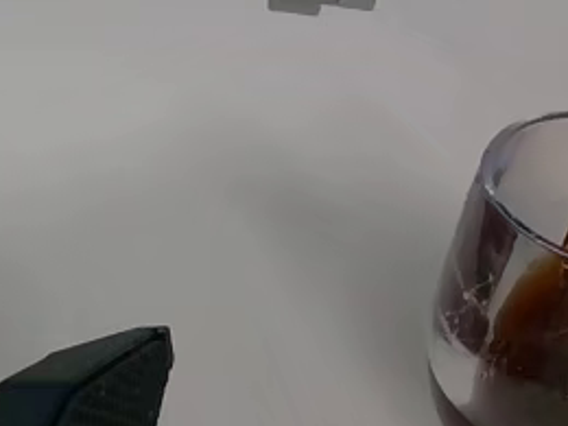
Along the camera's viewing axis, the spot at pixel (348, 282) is 40.0 cm out.
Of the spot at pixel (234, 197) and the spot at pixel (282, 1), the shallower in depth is the spot at pixel (282, 1).
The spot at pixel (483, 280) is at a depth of 18.0 cm.
